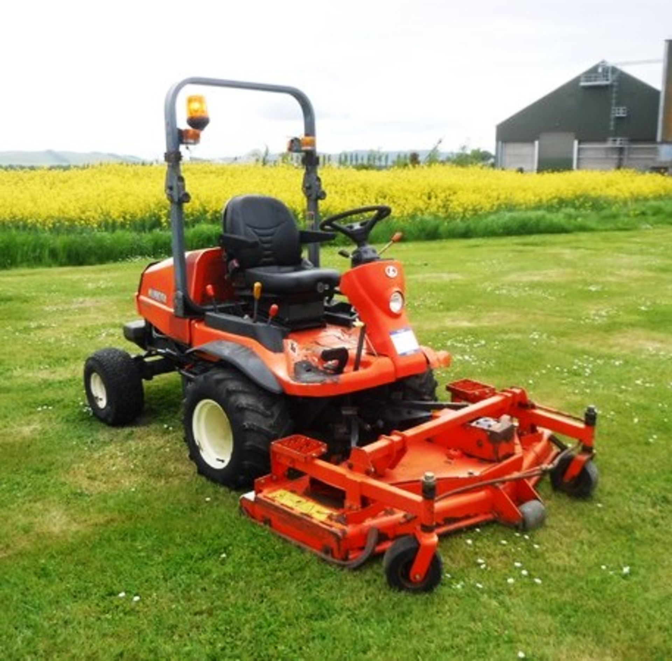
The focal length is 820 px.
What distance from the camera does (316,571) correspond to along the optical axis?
3551mm

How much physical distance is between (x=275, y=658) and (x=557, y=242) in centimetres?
1316

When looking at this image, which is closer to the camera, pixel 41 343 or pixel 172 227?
pixel 172 227

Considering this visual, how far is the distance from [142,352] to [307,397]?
127 inches

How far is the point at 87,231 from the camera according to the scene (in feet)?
44.2

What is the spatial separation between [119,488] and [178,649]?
5.20 feet

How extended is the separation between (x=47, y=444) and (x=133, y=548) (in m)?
1.63

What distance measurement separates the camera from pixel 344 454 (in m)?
4.43

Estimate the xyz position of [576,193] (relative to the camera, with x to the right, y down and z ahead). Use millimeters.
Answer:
(6144, -3489, 20844)

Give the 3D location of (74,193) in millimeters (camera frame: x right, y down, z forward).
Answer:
(-5104, -2680, 15930)

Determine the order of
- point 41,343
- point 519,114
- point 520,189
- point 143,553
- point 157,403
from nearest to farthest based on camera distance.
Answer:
point 143,553, point 157,403, point 41,343, point 520,189, point 519,114

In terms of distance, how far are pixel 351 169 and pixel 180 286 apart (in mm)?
18911

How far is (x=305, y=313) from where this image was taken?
471 cm

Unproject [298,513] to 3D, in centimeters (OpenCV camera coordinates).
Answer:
(-17, 83, 369)

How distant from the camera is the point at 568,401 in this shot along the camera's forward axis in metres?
5.89

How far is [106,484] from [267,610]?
1630 millimetres

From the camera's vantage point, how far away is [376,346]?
434cm

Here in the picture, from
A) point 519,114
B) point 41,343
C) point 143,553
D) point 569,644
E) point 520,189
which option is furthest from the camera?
point 519,114

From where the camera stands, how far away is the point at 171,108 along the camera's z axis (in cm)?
463

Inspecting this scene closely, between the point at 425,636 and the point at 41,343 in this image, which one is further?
the point at 41,343

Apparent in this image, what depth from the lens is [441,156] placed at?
3038cm

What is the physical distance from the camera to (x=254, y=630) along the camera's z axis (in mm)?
3162

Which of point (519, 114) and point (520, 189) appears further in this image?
point (519, 114)
